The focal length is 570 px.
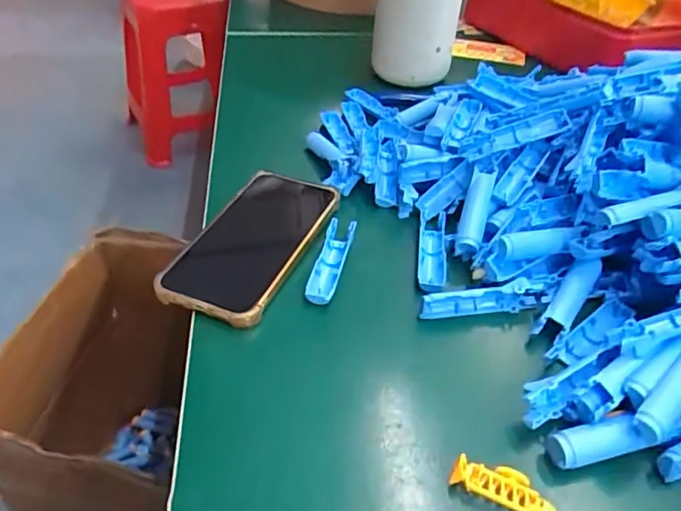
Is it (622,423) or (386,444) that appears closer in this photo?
(622,423)

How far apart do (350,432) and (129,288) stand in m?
0.65

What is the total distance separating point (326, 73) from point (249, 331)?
577 millimetres

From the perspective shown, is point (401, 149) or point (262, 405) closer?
point (262, 405)

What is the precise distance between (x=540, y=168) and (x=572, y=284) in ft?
0.34

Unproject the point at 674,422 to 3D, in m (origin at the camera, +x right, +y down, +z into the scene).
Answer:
(0.168, 0.084, 0.290)

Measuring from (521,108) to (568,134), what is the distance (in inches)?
2.63

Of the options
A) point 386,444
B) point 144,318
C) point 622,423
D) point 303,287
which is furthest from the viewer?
point 144,318

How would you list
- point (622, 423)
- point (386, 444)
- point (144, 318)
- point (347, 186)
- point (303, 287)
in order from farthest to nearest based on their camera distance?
point (144, 318)
point (347, 186)
point (303, 287)
point (386, 444)
point (622, 423)

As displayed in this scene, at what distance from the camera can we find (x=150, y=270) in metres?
0.87

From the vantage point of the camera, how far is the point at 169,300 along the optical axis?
36.5 centimetres

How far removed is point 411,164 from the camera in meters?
0.45

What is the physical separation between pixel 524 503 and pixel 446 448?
0.251 ft

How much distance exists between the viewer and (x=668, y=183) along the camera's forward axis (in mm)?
374

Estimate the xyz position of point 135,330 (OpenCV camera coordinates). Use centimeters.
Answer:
(-34.5, 12.7, 96.0)

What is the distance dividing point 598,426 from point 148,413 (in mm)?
968

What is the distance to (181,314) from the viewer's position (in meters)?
0.90

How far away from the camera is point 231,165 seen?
1.19 meters

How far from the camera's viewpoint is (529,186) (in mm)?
434

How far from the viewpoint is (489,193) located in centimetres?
43.3

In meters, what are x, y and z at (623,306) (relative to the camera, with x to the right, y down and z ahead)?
(0.183, 0.033, 0.373)

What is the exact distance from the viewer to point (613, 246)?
38.1 centimetres

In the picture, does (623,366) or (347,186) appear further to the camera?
(347,186)
